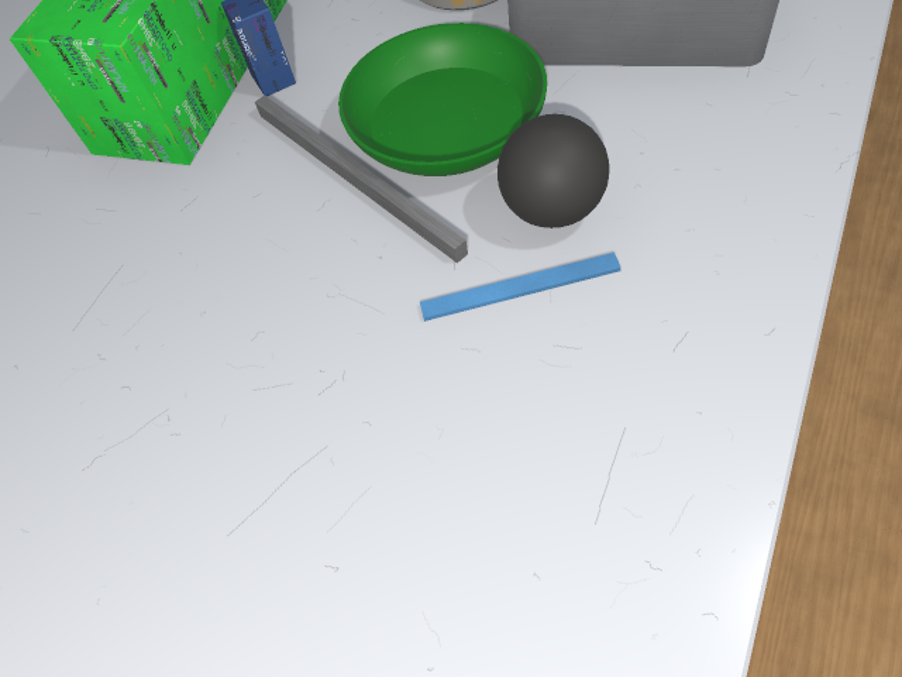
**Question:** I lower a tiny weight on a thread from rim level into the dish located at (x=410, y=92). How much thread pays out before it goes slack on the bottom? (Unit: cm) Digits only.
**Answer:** 2

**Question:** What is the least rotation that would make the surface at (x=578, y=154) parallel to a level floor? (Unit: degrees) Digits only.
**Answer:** 37

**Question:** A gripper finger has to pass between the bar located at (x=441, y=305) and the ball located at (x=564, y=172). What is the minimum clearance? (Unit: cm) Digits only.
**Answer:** 2

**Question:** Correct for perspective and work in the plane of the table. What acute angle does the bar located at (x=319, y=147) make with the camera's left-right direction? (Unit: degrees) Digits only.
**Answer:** 46

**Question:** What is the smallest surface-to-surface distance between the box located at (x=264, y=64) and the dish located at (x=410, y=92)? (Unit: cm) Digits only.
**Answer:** 5

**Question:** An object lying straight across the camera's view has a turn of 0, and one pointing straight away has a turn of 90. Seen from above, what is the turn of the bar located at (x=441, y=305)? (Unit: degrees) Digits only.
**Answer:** 13

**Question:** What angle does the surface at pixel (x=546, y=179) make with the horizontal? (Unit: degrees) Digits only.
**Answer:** 52

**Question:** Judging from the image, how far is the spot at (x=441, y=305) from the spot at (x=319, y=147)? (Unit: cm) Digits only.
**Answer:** 13

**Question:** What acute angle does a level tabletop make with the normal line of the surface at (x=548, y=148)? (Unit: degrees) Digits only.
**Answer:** 68

